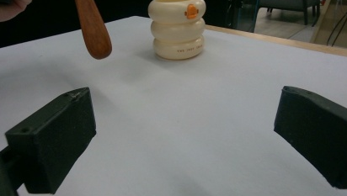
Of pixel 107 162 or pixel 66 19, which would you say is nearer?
pixel 107 162

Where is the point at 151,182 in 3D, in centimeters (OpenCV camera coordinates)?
(-1.9, 7.1, 15.4)

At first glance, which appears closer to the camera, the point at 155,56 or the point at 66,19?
the point at 155,56

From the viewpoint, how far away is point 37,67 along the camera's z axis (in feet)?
1.179

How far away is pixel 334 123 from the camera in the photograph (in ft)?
0.214

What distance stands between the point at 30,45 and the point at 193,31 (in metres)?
0.438

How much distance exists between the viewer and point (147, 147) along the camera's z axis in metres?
0.184

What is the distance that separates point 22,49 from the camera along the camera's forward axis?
0.451 m

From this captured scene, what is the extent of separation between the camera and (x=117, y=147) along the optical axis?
0.186 metres

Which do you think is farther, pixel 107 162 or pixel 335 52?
pixel 335 52

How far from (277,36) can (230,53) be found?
2441 millimetres

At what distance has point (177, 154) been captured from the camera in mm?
175

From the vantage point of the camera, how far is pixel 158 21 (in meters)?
0.311

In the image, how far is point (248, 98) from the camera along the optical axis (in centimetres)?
23.7

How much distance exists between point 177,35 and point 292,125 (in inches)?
10.31

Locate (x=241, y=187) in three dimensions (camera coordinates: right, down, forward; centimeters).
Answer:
(5.5, 7.1, 14.6)

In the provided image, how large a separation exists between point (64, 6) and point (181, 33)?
545mm
